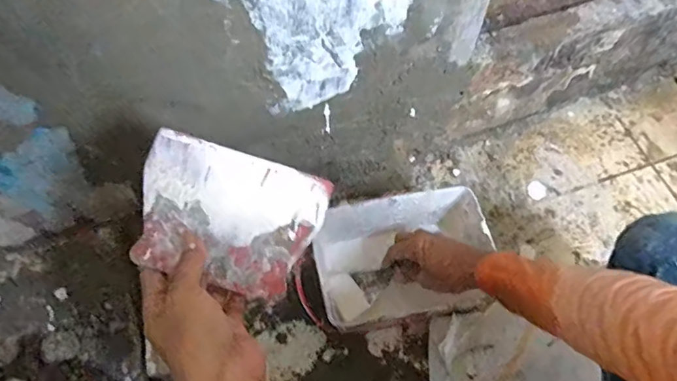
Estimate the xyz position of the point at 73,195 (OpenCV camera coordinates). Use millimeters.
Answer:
(-387, 7, 725)

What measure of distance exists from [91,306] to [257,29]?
1.601ft

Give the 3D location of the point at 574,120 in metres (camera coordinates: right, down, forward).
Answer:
(0.439, -0.130, 0.926)

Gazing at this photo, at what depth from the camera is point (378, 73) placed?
69.3 centimetres

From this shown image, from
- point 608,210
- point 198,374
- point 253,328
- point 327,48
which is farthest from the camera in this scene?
point 608,210

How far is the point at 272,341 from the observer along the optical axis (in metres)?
0.756

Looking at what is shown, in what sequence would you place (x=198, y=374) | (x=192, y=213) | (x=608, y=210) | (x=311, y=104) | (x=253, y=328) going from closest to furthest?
1. (x=198, y=374)
2. (x=192, y=213)
3. (x=311, y=104)
4. (x=253, y=328)
5. (x=608, y=210)

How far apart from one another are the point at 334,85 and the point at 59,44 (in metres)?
0.331

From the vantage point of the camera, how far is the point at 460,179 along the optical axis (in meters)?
0.873

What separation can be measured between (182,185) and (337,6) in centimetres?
26.4

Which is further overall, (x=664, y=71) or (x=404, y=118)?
(x=664, y=71)

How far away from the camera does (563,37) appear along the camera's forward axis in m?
0.758

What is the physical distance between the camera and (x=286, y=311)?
0.775 metres

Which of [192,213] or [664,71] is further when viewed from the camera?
[664,71]

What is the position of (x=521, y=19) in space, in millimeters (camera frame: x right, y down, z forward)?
(304, -284, 825)

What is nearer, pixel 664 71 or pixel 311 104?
pixel 311 104

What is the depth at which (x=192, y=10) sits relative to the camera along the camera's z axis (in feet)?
1.649

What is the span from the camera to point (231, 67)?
1.958ft

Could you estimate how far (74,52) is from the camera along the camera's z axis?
1.631ft

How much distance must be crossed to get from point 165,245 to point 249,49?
9.89 inches

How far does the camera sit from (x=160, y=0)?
1.569 ft

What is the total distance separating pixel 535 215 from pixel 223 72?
0.564 metres

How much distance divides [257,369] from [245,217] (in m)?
0.146
